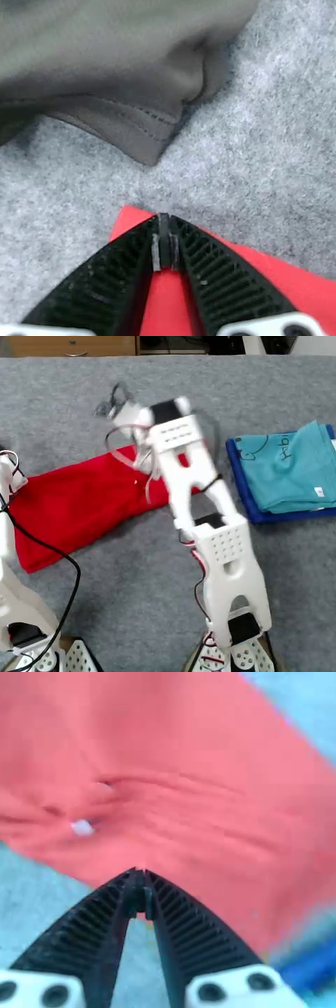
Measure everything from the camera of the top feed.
The camera depth at point column 167, row 294 is 125 millimetres.
A string stretched from the grey-green cloth at column 61, row 55 to point column 260, row 223 would measure 95 millimetres.
Ranking point column 288, row 263 and the grey-green cloth at column 61, row 55 by depth, the farther comes out as point column 288, row 263.
The estimated depth of point column 192, row 61 from the camera is 108 millimetres.
